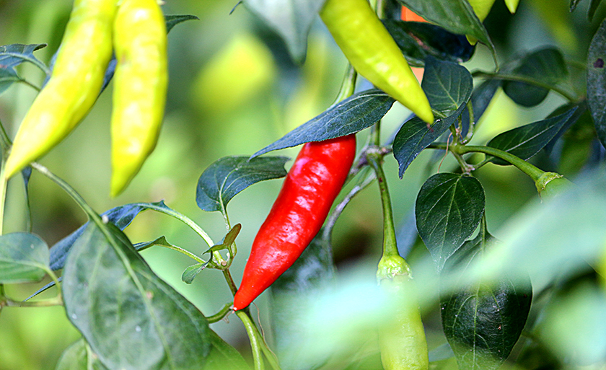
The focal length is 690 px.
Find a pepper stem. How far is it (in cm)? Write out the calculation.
Location: (385, 201)
Edges: (374, 148), (392, 254)
Size in the image = √((392 − 374)² + (254 − 148)²) = 108 px
Actual size ≈ 3.5 cm
Depth = focal length × actual size / size in the image = 690 × 3.5 / 108 = 22.4 cm
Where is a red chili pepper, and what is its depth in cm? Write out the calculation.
Location: (296, 213)
Edges: (235, 310), (352, 134)
Size in the image = √((352 − 235)² + (310 − 134)²) = 211 px
Actual size ≈ 7.0 cm
Depth = focal length × actual size / size in the image = 690 × 7.0 / 211 = 22.9 cm
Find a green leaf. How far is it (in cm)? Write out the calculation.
Location: (337, 120)
Edges: (251, 156), (392, 99)
Size in the image = √((392 − 251)² + (156 − 99)²) = 152 px
Actual size ≈ 4.6 cm
Depth = focal length × actual size / size in the image = 690 × 4.6 / 152 = 20.9 cm
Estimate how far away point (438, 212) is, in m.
0.209
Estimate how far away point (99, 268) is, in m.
0.176
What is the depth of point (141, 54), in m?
0.161
